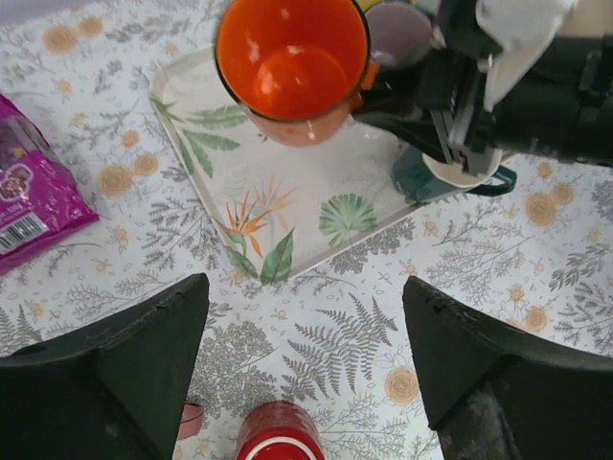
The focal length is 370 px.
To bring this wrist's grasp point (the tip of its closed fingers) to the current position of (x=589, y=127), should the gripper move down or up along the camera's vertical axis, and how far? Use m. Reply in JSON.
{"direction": "up", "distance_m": 0.066}

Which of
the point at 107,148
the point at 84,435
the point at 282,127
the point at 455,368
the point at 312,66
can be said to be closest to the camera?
the point at 84,435

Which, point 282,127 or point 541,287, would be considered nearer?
point 282,127

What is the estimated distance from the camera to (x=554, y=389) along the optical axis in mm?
57

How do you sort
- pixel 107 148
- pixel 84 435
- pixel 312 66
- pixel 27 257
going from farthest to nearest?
pixel 107 148 > pixel 27 257 > pixel 312 66 > pixel 84 435

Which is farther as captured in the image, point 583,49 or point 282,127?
point 282,127

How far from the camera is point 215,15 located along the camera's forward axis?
0.49 meters

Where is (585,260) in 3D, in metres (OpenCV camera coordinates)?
(0.358, 0.034, 0.476)

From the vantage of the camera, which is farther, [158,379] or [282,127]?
[282,127]

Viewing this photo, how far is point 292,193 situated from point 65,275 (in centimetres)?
27.2

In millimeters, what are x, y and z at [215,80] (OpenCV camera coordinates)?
(-117, -192, 469)

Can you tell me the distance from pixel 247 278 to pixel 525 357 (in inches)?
14.97

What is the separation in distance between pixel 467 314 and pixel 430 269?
0.37 meters

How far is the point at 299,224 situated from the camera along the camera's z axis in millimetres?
444

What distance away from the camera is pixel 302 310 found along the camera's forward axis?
0.43m

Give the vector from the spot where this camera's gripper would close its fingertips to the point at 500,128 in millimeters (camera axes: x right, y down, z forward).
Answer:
(97, -71, 34)

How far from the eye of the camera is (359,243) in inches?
17.79

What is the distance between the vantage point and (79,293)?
1.347 ft

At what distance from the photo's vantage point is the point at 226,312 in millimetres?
422

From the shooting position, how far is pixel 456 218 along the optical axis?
1.544 ft

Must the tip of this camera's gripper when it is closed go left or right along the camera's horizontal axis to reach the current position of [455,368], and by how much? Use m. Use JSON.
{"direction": "right", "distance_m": 0.040}

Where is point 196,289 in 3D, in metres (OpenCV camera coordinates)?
(-0.039, 0.020, 0.132)

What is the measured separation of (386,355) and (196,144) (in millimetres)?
336

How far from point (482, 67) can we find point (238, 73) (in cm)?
15.3

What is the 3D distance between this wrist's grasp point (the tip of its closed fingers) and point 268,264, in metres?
0.29

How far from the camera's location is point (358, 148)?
46.7 cm

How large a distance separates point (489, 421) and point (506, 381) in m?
0.01
